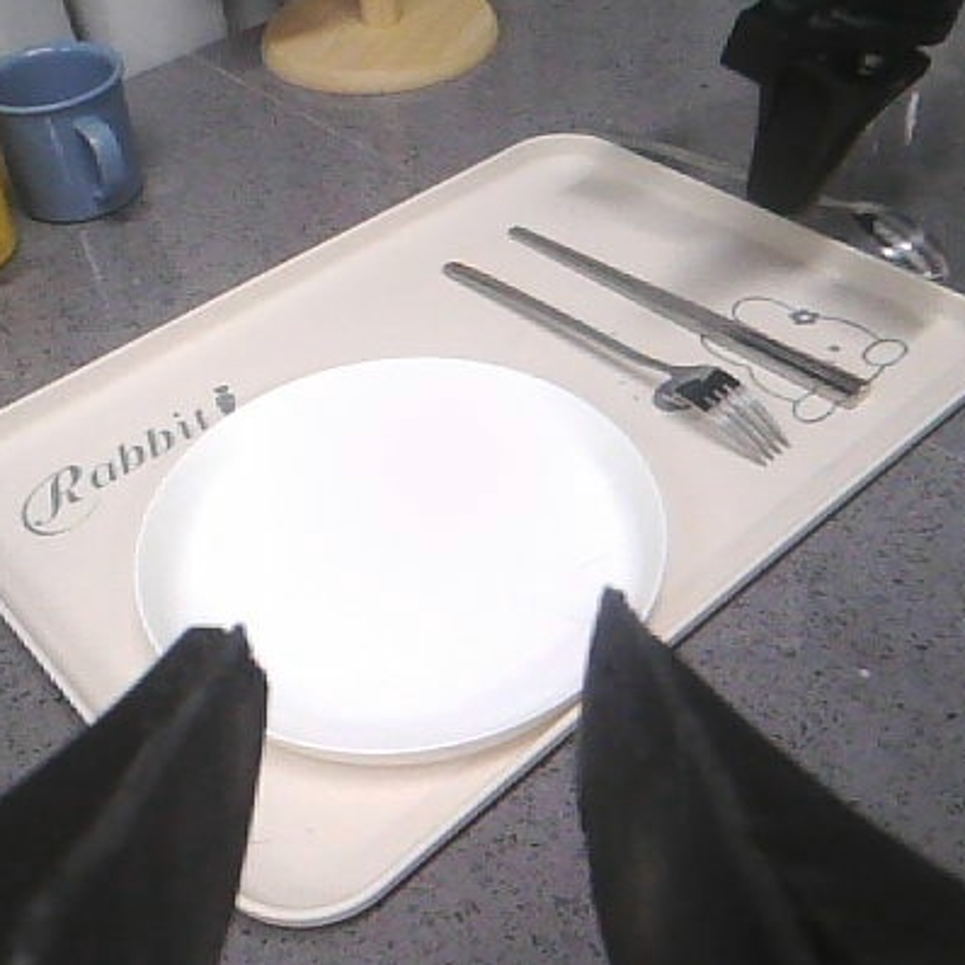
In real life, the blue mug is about 3.6 inches long.
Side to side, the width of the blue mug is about 2.5 inches.
